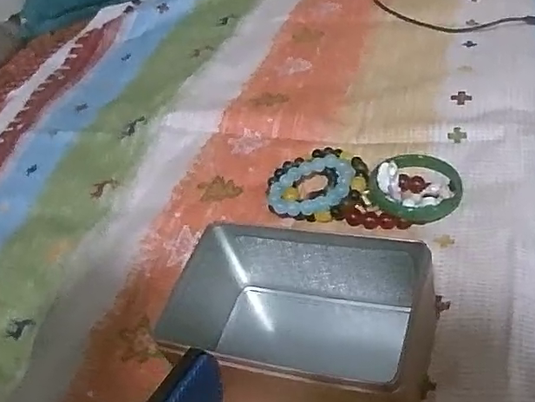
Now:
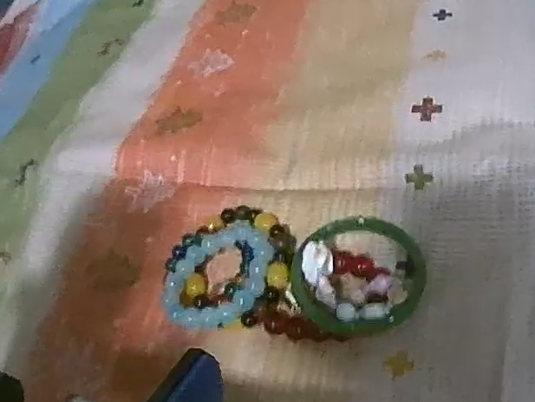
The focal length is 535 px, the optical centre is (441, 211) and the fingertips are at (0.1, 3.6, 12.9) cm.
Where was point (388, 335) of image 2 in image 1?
[436, 224]
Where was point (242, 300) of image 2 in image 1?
[332, 197]
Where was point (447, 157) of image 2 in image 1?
[475, 125]
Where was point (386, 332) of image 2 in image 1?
[434, 222]
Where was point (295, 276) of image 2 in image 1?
[371, 185]
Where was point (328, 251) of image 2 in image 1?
[396, 169]
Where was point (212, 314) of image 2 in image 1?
[309, 205]
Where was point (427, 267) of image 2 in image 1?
[463, 185]
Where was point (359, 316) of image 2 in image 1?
[418, 206]
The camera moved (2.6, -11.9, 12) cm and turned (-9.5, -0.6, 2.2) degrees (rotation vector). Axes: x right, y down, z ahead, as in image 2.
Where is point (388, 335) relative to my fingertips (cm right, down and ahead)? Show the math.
In image 1: (436, 224)
Lens distortion: small
Corrected for the turn = (436, 224) rotated by (9.5, 0.6, -2.2) degrees = (440, 135)
Shift in y = 135 - 335 = -200 px
Pixels from centre = 135 - 211 = -76 px
Depth = (focal length × move down - pixels from centre × move ahead) / shift = (535 × (-11.9) - (-76) × 12) / (-200) = (-6366.5 - (-912)) / (-200) = -5454.5 / (-200) = 27.3 cm
Right of the camera ≈ -2.8 cm
Down from the camera ≈ 6.5 cm
From the fingertips = (right, down, depth) - fingertips = (-2.8, 6.5, 27.3) - (0.1, 3.6, 12.9) = (-2.9, 2.9, 14.4) cm
Would the fingertips close on that exact spot? no
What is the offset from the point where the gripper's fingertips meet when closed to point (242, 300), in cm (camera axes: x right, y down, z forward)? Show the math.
In image 1: (332, 197)
Lens distortion: large, but it has little effect on this depth
Corrected for the turn = (332, 197) rotated by (9.5, 0.6, -2.2) degrees = (334, 111)
Shift in y = 111 - 300 = -189 px
Pixels from centre = 111 - 211 = -100 px
Depth = (focal length × move down - pixels from centre × move ahead) / shift = (535 × (-11.9) - (-100) × 12) / (-189) = (-6366.5 - (-1200)) / (-189) = -5166.5 / (-189) = 27.3 cm
Right of the camera ≈ -10.9 cm
Down from the camera ≈ 4.8 cm
From the fingertips = (right, down, depth) - fingertips = (-10.9, 4.8, 27.3) - (0.1, 3.6, 12.9) = (-11.0, 1.2, 14.4) cm
Would the fingertips close on that exact spot? no
